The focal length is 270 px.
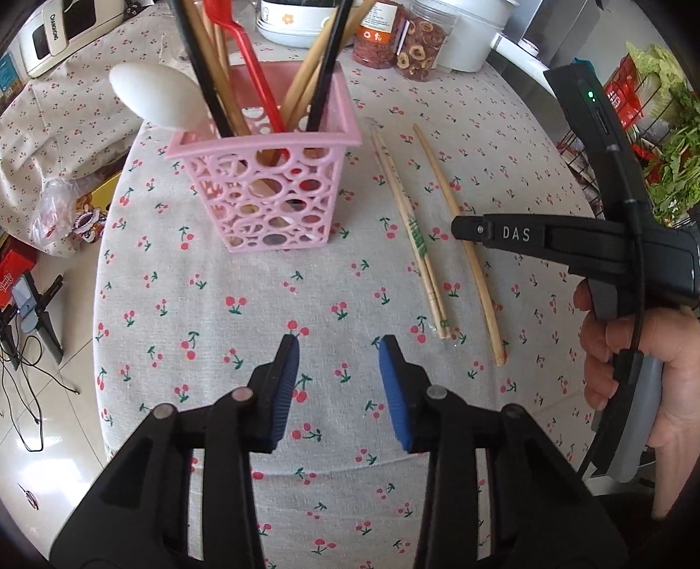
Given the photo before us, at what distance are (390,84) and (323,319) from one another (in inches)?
11.34

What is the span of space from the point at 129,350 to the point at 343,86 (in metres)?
0.20

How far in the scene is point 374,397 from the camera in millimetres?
152

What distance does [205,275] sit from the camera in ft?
0.54

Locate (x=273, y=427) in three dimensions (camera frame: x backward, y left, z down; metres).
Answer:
(-0.069, 0.019, 0.045)

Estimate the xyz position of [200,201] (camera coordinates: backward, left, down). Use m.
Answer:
(-0.183, 0.106, -0.057)

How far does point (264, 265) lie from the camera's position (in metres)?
0.17

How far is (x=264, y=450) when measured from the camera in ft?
0.22

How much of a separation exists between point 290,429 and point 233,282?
3.89 inches

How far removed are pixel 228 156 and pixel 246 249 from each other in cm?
8.5

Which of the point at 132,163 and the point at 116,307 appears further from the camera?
the point at 132,163

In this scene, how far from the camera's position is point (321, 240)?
0.17 metres

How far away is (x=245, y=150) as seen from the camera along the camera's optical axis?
91 millimetres

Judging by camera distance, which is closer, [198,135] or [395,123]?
[198,135]

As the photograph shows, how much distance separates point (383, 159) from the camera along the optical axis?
0.21m

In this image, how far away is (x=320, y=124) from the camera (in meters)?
0.14

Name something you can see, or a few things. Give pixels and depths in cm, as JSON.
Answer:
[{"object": "single chopstick", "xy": [477, 274], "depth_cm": 18.9}, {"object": "white spoon", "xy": [153, 96], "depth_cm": 6.5}, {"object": "pink perforated utensil basket", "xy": [271, 183], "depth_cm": 11.8}]

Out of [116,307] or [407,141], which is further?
[407,141]
